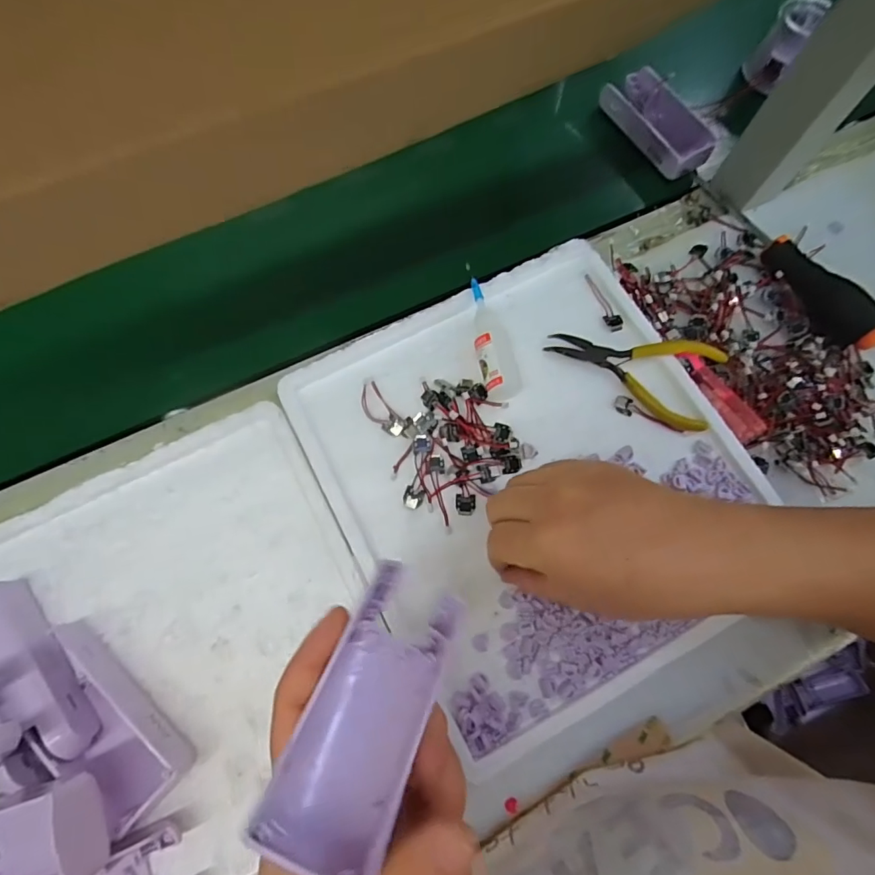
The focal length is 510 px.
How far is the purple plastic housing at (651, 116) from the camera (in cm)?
44.3
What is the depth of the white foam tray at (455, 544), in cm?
33.0
